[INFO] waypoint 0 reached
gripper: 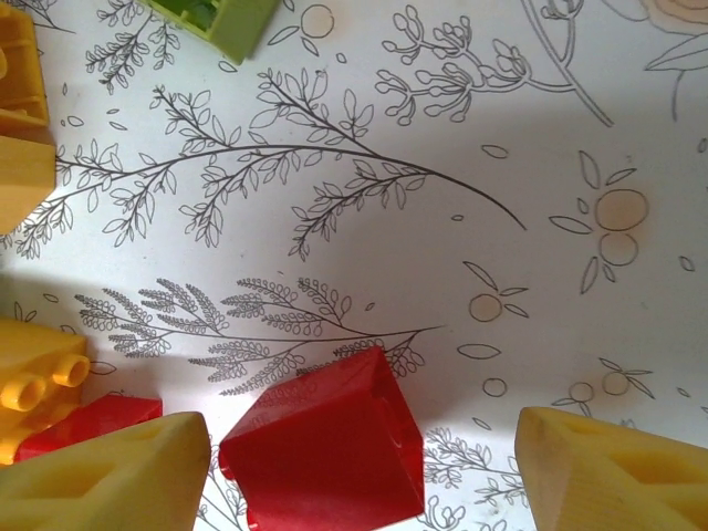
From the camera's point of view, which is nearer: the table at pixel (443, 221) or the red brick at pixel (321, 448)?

I'd say the red brick.

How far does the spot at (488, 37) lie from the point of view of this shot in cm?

Roughly 11.0 centimeters from the viewpoint.

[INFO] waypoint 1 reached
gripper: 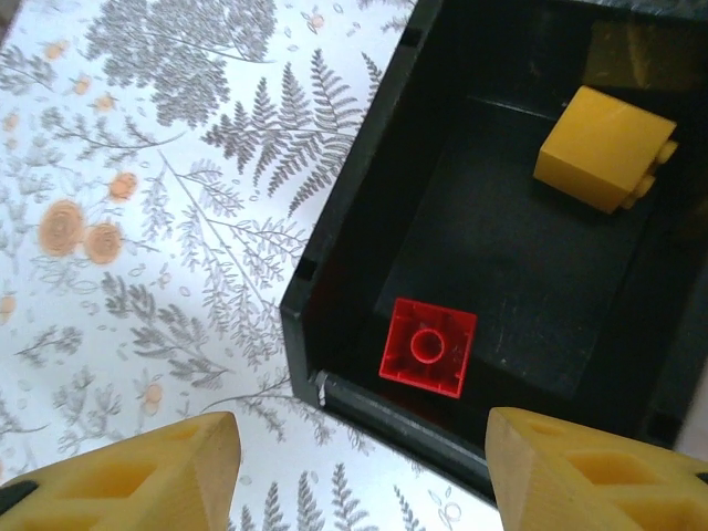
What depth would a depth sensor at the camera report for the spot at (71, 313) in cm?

It's roughly 27.7 centimeters from the lens.

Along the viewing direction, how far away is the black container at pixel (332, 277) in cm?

About 15.7 centimeters.

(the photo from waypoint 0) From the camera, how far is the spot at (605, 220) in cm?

Maybe 11.1 centimeters.

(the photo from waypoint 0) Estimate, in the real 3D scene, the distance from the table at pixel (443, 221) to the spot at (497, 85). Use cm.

Estimated: 3.7 centimeters.

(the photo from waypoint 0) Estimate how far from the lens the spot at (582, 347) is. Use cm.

Its depth is about 11.5 centimeters.

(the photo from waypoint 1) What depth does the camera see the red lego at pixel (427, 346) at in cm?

The depth is 17.2 centimeters.

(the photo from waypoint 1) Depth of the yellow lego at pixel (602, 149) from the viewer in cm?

Maybe 16.8 centimeters.

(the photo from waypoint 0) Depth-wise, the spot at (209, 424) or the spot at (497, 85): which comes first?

The spot at (497, 85) is in front.

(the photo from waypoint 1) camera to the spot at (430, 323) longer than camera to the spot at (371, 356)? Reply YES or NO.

NO

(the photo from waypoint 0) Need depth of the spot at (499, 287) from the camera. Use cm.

Approximately 11.7 centimeters.

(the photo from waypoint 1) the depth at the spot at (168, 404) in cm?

About 24.6 centimeters.

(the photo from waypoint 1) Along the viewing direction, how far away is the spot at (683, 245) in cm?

It's roughly 13.5 centimeters from the lens.

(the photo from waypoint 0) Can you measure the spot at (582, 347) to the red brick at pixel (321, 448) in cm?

roughly 7.4 centimeters

